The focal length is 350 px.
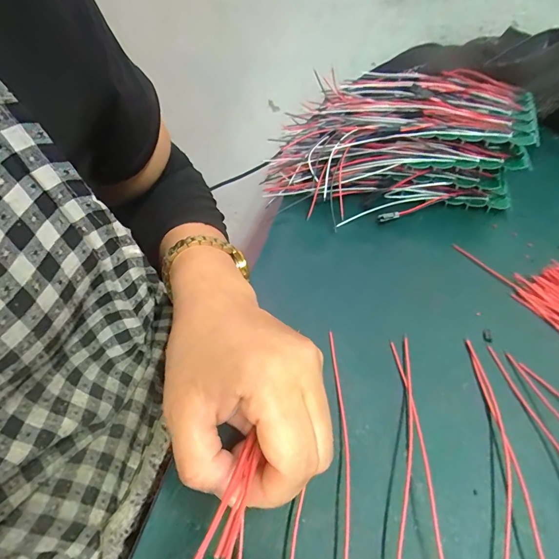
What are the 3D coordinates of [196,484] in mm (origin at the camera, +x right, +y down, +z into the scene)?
(-36, 89, 152)

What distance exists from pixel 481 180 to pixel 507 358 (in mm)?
159

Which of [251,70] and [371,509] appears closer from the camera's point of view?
[371,509]

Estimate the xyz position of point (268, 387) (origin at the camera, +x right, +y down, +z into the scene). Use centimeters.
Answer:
(-0.4, 4.4, 14.4)

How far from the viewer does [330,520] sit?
0.170m

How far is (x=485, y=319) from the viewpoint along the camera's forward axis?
23.9 cm

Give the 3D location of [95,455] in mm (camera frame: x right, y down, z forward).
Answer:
(-116, 111, 221)

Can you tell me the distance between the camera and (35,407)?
0.192 m

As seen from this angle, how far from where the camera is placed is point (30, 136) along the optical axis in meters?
0.148

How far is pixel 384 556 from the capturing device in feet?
0.517

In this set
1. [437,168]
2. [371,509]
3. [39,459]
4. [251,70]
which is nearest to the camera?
[371,509]

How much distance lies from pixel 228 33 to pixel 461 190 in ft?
1.433

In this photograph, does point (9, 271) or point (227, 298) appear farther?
point (227, 298)

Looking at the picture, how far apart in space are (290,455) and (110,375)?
15.6 cm

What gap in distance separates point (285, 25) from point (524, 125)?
1.235 feet

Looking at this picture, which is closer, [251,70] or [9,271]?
[9,271]

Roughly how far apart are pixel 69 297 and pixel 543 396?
0.257 metres

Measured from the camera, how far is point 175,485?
0.180 metres

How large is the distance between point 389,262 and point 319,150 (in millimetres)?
130

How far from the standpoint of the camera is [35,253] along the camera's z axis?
0.150m

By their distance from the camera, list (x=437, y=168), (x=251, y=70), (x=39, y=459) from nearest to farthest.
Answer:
(x=39, y=459) → (x=437, y=168) → (x=251, y=70)

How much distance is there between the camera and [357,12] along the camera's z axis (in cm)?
46.7

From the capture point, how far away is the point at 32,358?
0.163m
